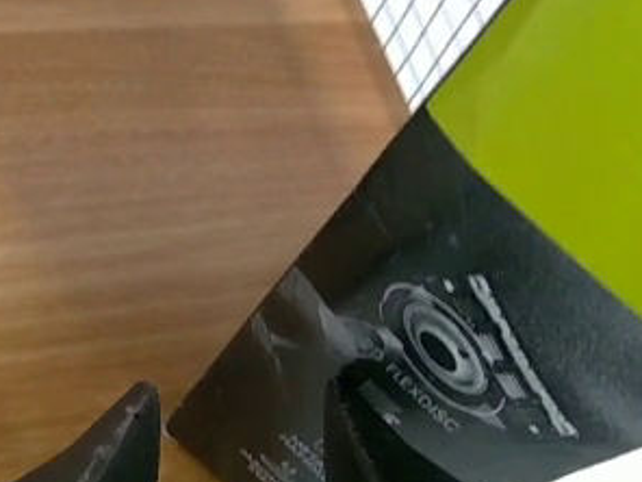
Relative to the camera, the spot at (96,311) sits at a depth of 225 millimetres.
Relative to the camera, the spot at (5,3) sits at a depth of 263 millimetres.
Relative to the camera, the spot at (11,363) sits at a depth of 209 millimetres.
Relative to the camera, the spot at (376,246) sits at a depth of 124 millimetres.
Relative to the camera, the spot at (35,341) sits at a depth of 214 millimetres.
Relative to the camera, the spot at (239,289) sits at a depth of 244 millimetres.
